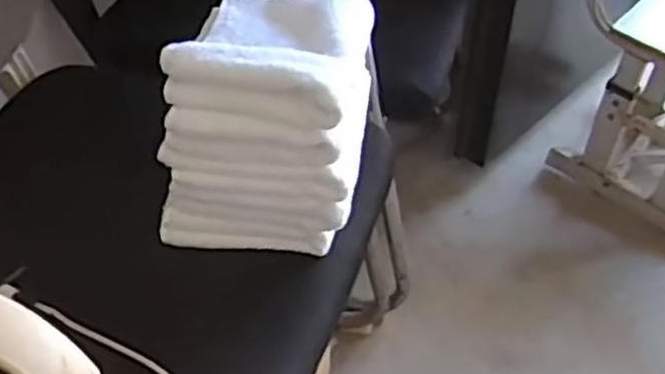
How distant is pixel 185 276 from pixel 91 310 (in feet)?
0.499

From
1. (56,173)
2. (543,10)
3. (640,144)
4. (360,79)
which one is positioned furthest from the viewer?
(640,144)

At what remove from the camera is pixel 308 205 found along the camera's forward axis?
0.717 meters

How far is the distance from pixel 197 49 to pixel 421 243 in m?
0.840

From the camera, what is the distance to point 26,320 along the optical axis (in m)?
0.484

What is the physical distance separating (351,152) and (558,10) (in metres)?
0.701

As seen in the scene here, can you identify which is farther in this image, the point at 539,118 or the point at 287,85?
the point at 539,118

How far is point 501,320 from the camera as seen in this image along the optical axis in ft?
4.294

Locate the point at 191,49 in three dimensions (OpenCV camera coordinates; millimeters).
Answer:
(-119, -117, 652)

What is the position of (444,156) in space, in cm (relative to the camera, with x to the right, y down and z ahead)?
(21.7, -6.0, 146.9)

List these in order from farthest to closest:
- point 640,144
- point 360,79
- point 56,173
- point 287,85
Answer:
1. point 640,144
2. point 56,173
3. point 360,79
4. point 287,85

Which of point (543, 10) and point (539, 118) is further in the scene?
point (539, 118)

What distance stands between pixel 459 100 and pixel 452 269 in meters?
0.315

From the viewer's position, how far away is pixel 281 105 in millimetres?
648

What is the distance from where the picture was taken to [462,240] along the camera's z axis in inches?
55.00

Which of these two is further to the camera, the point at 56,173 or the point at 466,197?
the point at 466,197

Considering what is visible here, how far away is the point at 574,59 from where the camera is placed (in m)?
1.411

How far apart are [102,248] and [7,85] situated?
32.3 centimetres

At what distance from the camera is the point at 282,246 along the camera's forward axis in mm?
745

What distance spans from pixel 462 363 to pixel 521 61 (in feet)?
1.778

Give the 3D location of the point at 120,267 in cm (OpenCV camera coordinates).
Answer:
(-33.5, 12.7, 122.0)

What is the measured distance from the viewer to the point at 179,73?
2.142 ft

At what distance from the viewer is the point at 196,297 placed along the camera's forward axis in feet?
4.021
